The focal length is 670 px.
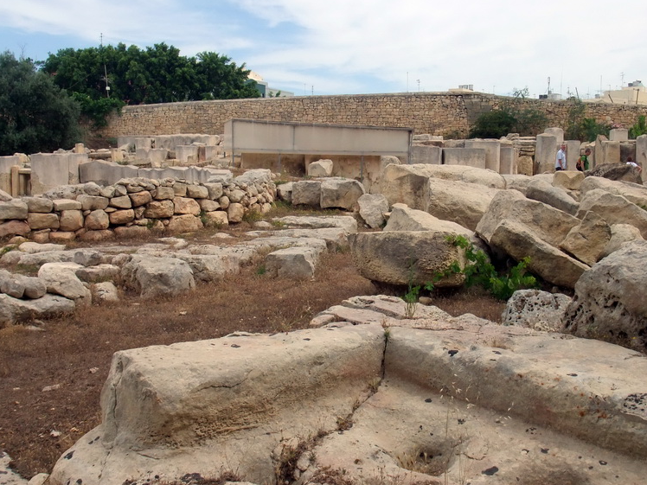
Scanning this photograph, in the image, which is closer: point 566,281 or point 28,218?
point 566,281

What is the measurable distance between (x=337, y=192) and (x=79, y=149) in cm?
1278

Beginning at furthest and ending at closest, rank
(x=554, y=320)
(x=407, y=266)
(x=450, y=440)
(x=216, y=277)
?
(x=216, y=277), (x=407, y=266), (x=554, y=320), (x=450, y=440)

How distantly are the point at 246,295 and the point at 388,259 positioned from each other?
147cm

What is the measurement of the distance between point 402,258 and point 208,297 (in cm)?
189

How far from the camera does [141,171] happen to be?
50.2ft

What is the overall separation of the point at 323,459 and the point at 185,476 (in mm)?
538

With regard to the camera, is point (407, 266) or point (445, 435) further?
point (407, 266)

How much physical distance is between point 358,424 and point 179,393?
0.82 meters

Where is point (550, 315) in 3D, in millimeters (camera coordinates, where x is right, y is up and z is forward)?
(1630, -522, 4756)

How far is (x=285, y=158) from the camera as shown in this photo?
16829 millimetres

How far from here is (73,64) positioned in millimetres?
40042

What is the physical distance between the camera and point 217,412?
9.42ft

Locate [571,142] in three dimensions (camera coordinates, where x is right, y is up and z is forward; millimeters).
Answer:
(7415, 3004, 19800)

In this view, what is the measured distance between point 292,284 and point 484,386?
407 cm

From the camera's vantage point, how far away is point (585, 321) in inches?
149

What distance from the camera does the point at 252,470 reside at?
9.06 ft

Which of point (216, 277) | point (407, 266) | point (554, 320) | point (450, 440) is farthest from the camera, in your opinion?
point (216, 277)

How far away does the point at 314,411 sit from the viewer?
3117mm

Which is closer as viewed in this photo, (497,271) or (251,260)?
(497,271)

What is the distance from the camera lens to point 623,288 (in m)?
3.60

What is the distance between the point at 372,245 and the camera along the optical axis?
6.02 meters

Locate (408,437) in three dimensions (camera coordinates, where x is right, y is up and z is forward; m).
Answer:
(0.38, -0.86, 2.97)
